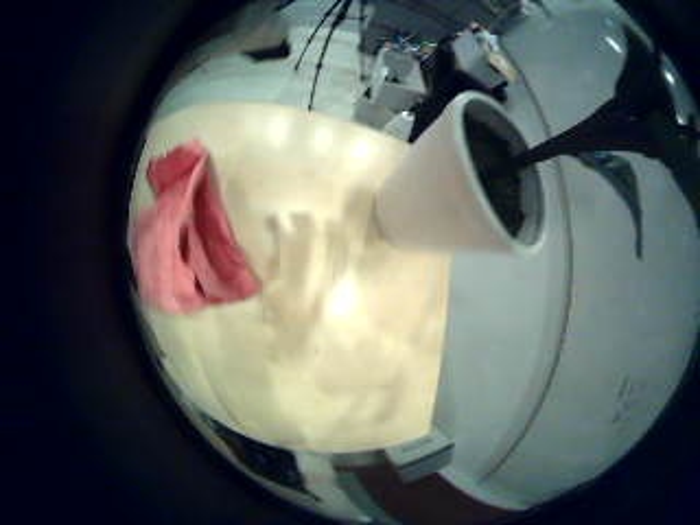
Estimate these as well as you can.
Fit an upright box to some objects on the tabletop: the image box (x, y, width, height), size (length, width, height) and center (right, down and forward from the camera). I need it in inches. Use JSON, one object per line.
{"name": "white plant pot", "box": [376, 92, 151, 162], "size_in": [7.1, 4.3, 8.3], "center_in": [4.1, -4.2, 7.0]}

